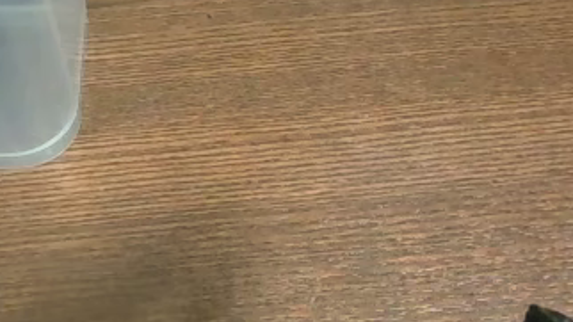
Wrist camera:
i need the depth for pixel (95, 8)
About 23.2 centimeters.
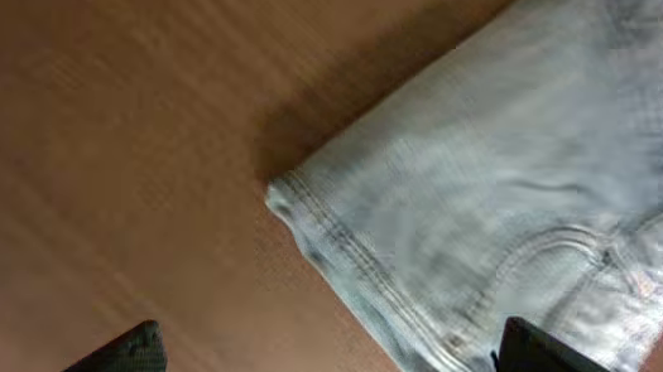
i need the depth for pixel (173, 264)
About 20.0 centimeters.
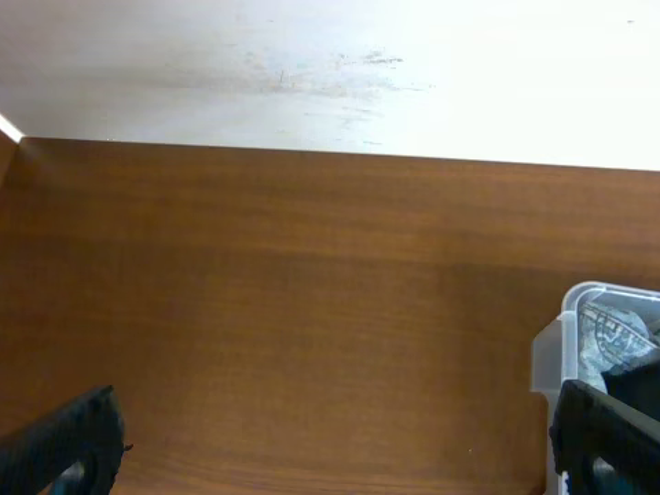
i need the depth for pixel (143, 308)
About 54.7 centimeters.
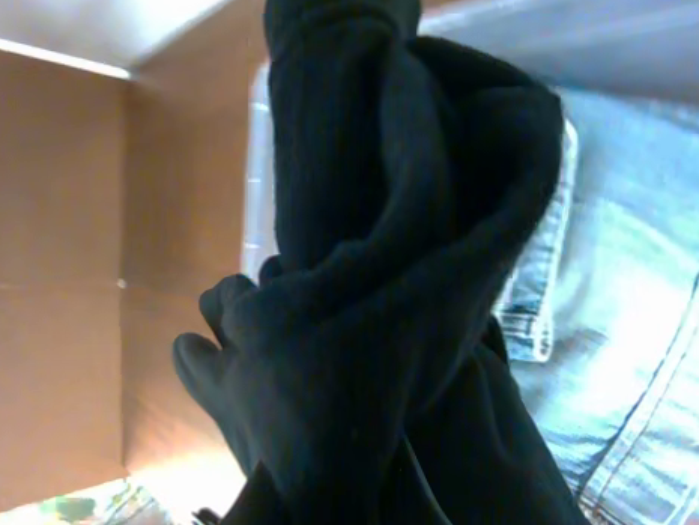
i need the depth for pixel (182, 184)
About 75.1 centimeters.
